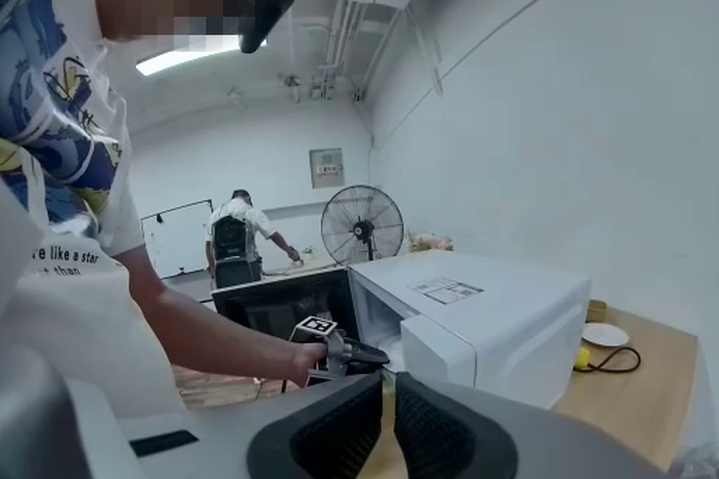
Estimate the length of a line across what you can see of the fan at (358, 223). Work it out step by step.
True span ≈ 70.4 cm
Opposite edges: (321, 231), (401, 215)
Apparent span = √((401 - 321)² + (231 - 215)²) = 82 px
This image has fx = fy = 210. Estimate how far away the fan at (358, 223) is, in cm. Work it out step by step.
Depth = focal length · true span / apparent span = 210 · 70.4 / 82 = 180.3 cm
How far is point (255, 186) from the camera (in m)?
2.370
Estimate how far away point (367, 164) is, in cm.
283.9
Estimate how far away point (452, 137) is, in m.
1.288
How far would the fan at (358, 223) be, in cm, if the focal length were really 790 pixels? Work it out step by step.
Depth = focal length · true span / apparent span = 790 · 70.4 / 82 = 678.2 cm
